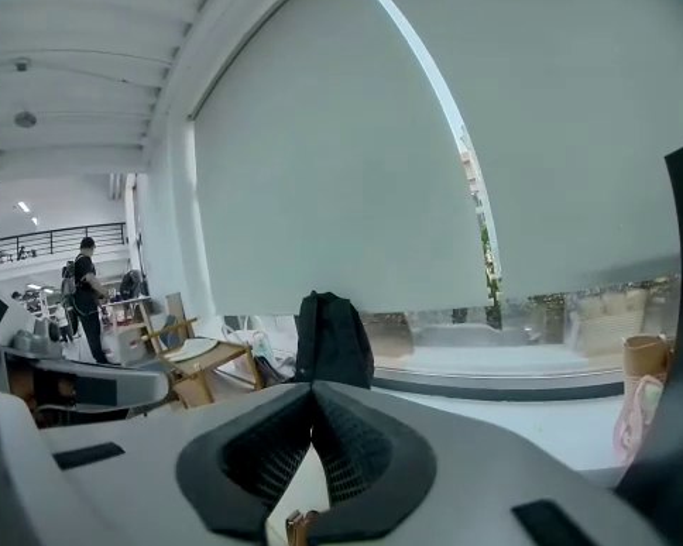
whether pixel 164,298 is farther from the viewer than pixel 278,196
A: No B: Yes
B
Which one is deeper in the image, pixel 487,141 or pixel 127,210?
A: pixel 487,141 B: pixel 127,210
B
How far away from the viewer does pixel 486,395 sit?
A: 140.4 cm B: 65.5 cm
B
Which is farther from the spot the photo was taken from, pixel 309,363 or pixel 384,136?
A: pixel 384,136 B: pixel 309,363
B
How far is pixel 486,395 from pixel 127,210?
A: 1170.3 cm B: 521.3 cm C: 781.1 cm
C
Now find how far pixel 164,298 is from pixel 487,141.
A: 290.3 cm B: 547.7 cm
A
